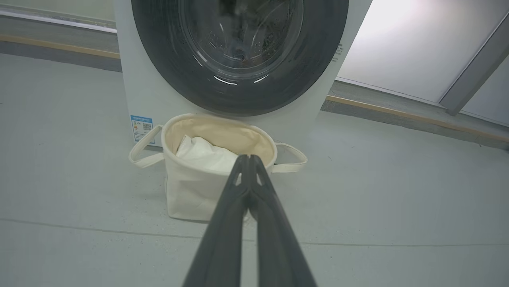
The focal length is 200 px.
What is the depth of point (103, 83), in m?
1.039
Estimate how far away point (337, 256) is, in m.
0.547
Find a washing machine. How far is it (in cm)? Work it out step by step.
Location: (234, 59)
Edges: (123, 73), (337, 73)
Size in the image = 337 - 123 = 214 px
Physical size: about 59.3 cm
Distance from the camera = focal length * physical size / size in the image = 200 * 59.3 / 214 = 55.4 cm
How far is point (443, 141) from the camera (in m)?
1.370
